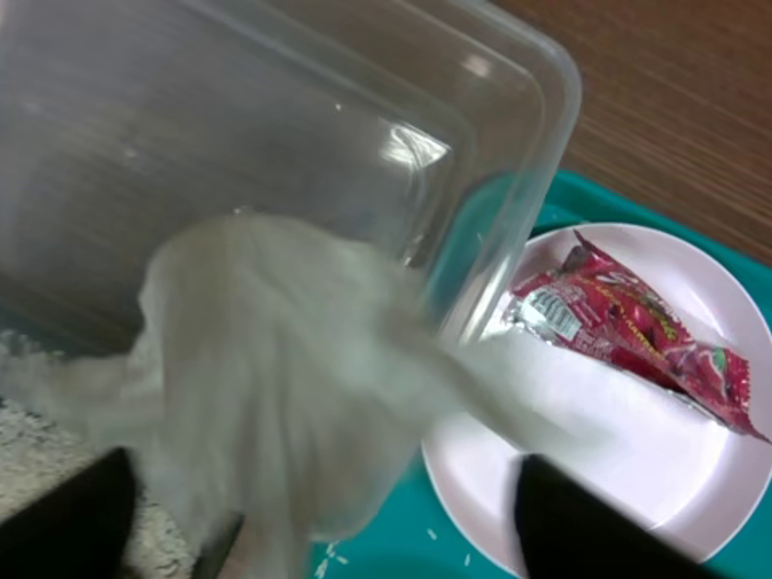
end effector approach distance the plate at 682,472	13 centimeters
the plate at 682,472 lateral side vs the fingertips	Right
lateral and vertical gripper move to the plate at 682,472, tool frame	Right 19 centimeters and down 13 centimeters
